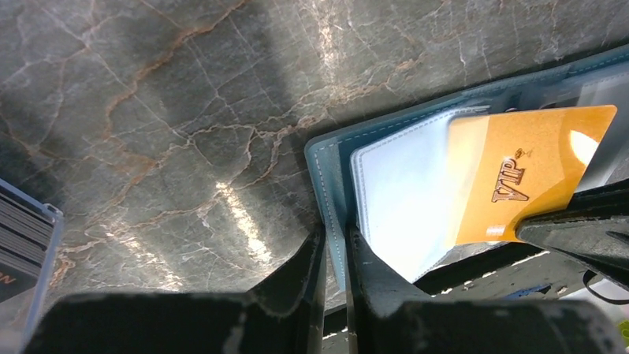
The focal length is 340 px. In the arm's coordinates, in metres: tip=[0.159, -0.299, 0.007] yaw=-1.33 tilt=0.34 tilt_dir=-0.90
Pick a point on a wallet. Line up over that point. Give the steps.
Wallet: at (618, 78)
Where the gripper would land: (333, 228)
Gap right in the picture ≈ 0.112 m
Gap up in the picture ≈ 0.059 m
Picture right, in the arm's axes = (cos(yaw), sin(yaw)) = (cos(-1.33), sin(-1.33)) = (0.238, -0.971)
Picture up, in the arm's axes = (-sin(yaw), cos(yaw)) = (0.971, 0.238)
Move = gap right × picture right + gap up × picture up = 0.112 × (0.238, -0.971) + 0.059 × (0.971, 0.238) = (0.084, -0.095) m
Target = tip + move = (0.159, -0.299) + (0.084, -0.095) = (0.243, -0.394) m
Distance to move = √(0.084² + (-0.095)²) = 0.127 m
Lined up already (within 0.02 m)? 0.127 ≥ 0.02, so no
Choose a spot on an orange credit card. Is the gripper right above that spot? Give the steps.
Orange credit card: at (521, 153)
Where the gripper would land: (333, 228)
Gap right in the picture ≈ 0.070 m
Gap up in the picture ≈ 0.037 m
Picture right, in the arm's axes = (cos(yaw), sin(yaw)) = (cos(-1.33), sin(-1.33)) = (0.238, -0.971)
Picture up, in the arm's axes = (-sin(yaw), cos(yaw)) = (0.971, 0.238)
Move = gap right × picture right + gap up × picture up = 0.070 × (0.238, -0.971) + 0.037 × (0.971, 0.238) = (0.053, -0.059) m
Target = tip + move = (0.159, -0.299) + (0.053, -0.059) = (0.212, -0.358) m
Distance to move = √(0.053² + (-0.059)²) = 0.079 m
Lined up (within 0.02 m)? 0.079 ≥ 0.02, so no
